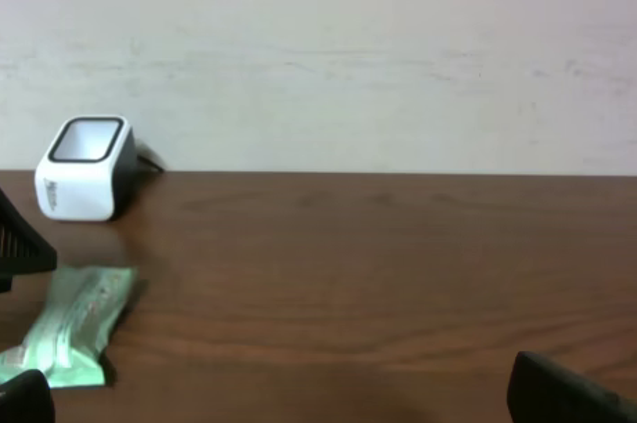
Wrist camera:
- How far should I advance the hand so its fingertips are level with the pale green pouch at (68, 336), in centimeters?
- 16.2 centimeters.
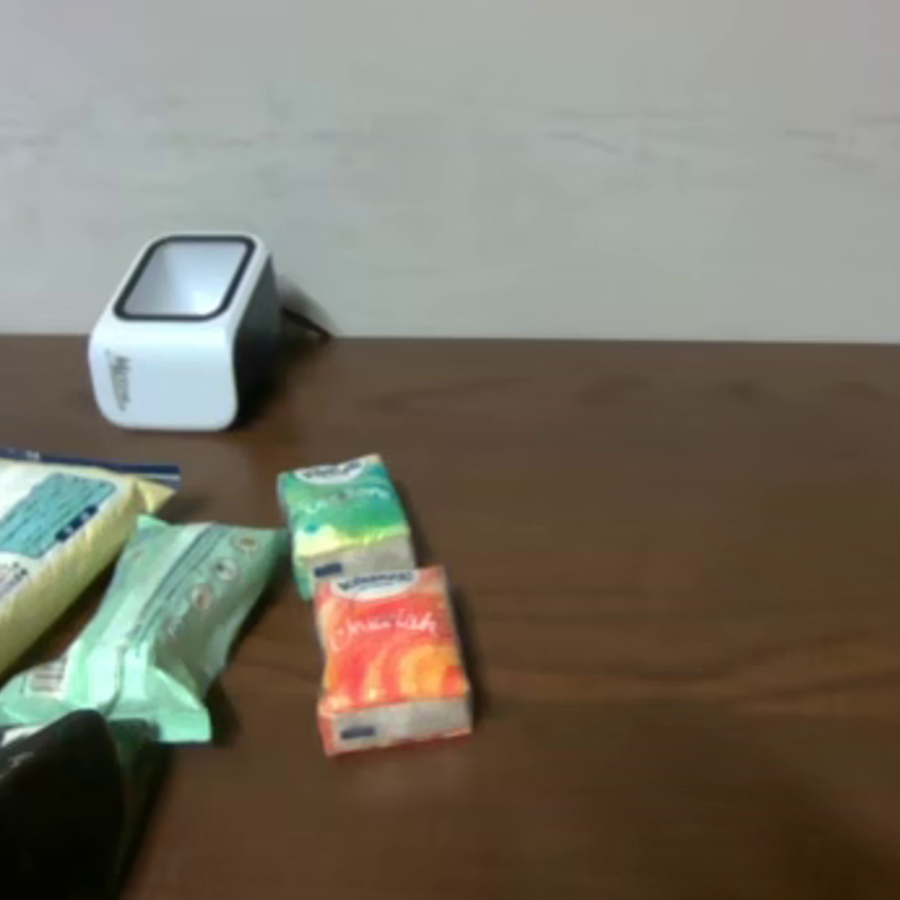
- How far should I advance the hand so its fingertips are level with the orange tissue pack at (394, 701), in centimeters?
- 15.6 centimeters.
